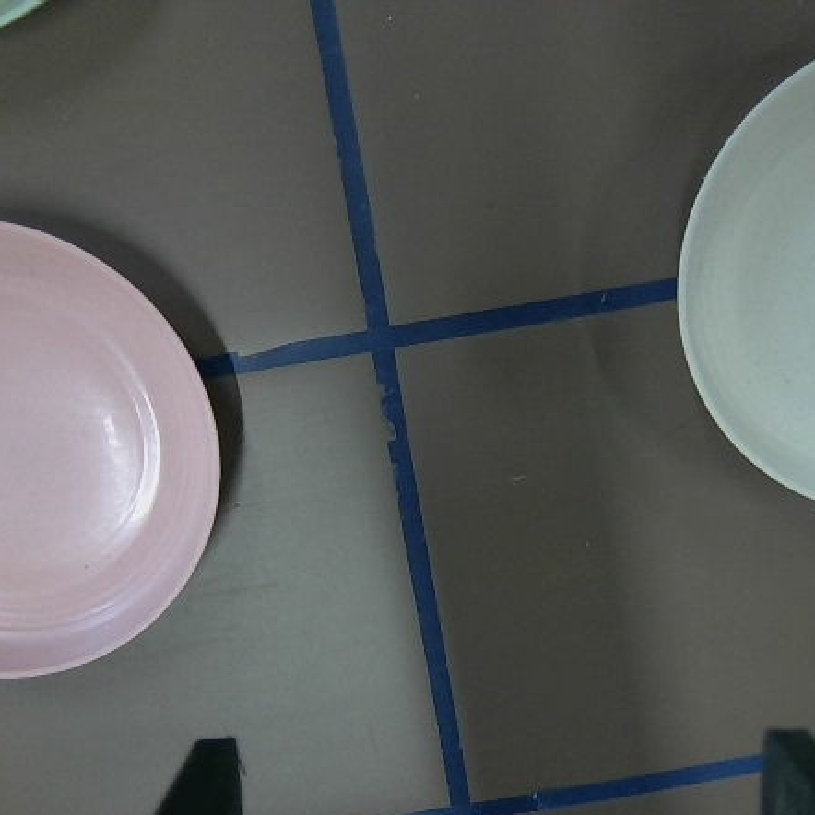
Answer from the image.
my fingertips and the pink plate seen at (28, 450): how far apart? In inches, please. Round it.
=> 12in.
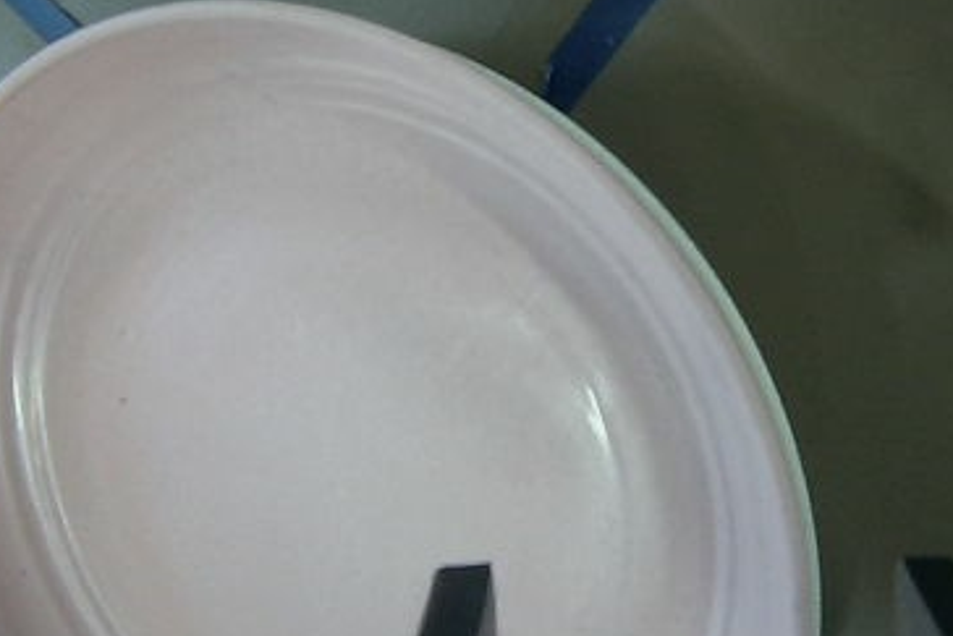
my fingertips and the cream-white plate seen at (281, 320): how far apart? In inches, please. Round it.
=> 5in.
